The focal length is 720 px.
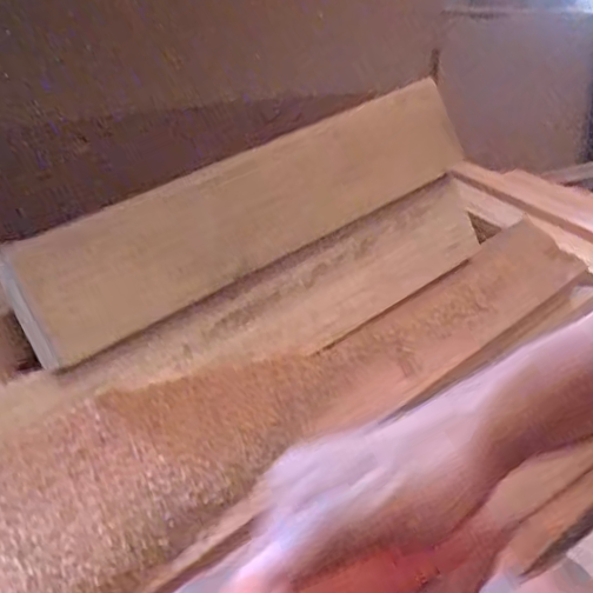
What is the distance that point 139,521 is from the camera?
618mm

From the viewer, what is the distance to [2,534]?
1.911 ft

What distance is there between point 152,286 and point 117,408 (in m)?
0.119

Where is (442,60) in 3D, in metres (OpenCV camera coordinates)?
(0.431, -0.695, 2.121)

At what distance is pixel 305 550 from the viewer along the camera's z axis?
259 millimetres

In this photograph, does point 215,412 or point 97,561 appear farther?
point 215,412

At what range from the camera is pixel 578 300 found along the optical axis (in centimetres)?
106.3

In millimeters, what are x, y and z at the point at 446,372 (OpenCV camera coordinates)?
(175, 88, 837)

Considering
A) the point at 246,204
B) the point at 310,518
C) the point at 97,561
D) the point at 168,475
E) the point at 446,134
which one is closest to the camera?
the point at 310,518

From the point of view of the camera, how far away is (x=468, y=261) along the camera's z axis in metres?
0.948

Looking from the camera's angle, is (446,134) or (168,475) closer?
(168,475)

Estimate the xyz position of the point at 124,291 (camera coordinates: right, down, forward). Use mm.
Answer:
(-156, -5, 646)

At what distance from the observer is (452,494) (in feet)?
0.999

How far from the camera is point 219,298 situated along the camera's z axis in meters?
0.722

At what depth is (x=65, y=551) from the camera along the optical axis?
583 millimetres

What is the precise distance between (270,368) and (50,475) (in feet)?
0.820

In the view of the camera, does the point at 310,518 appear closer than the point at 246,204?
Yes

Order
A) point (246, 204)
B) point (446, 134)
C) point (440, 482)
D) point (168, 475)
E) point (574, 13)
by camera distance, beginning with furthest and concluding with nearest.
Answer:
point (574, 13), point (446, 134), point (246, 204), point (168, 475), point (440, 482)

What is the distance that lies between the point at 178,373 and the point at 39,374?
5.12 inches

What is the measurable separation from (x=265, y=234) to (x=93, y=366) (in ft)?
0.725

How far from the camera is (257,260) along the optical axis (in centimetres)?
74.2

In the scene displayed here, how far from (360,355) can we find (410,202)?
0.679 feet

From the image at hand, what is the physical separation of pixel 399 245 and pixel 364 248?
0.059m
